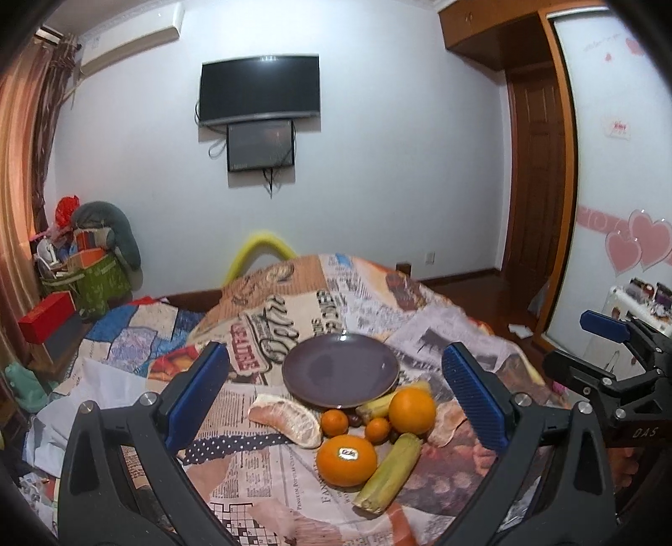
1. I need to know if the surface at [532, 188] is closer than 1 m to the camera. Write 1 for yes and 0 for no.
0
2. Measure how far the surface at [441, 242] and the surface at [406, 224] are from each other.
~0.38 m
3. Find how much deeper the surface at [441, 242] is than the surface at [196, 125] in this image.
~0.75 m
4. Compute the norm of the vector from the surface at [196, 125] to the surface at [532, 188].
~2.54 m
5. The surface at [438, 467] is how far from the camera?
~0.22 m
